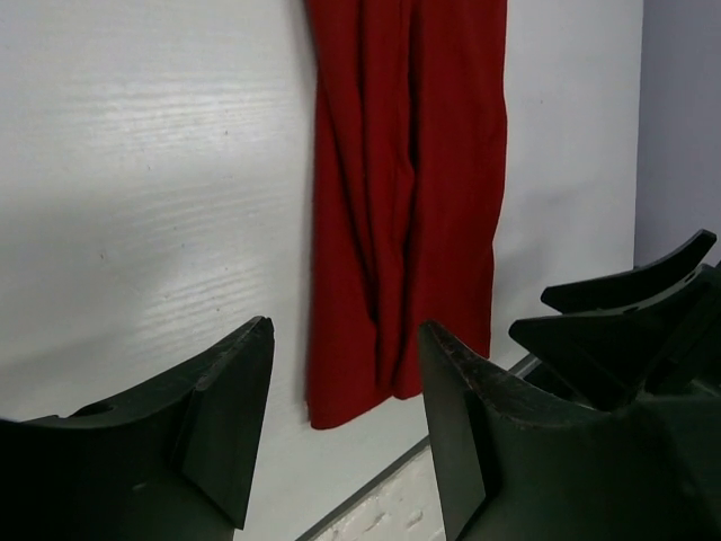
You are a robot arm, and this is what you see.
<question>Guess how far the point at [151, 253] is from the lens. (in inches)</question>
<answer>7.2</answer>
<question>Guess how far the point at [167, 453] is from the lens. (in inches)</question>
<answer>2.8</answer>
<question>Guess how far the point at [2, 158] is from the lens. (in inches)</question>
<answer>5.8</answer>
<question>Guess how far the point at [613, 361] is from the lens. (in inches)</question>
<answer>10.4</answer>
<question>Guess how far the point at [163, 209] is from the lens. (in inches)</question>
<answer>7.3</answer>
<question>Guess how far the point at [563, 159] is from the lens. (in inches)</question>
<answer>17.6</answer>
